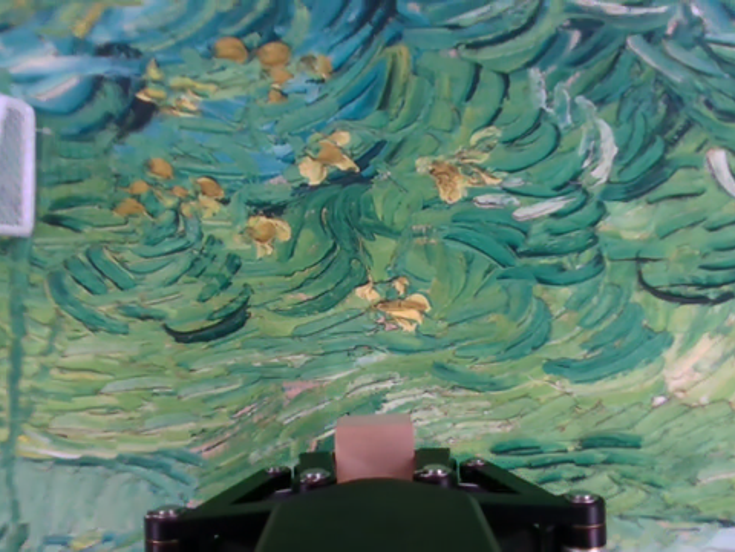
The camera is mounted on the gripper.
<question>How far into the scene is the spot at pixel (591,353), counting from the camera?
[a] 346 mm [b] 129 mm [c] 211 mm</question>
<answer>a</answer>
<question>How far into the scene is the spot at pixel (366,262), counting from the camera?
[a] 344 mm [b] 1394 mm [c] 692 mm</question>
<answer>a</answer>
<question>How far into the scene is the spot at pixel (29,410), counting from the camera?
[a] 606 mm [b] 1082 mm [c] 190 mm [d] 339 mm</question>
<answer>d</answer>
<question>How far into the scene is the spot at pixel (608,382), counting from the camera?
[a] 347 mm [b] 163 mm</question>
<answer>a</answer>
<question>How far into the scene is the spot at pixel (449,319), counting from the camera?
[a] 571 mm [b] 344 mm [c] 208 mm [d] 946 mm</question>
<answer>b</answer>
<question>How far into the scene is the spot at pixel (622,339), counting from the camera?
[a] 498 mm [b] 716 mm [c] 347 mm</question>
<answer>c</answer>
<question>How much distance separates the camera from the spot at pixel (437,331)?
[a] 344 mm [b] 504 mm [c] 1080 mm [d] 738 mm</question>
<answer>a</answer>
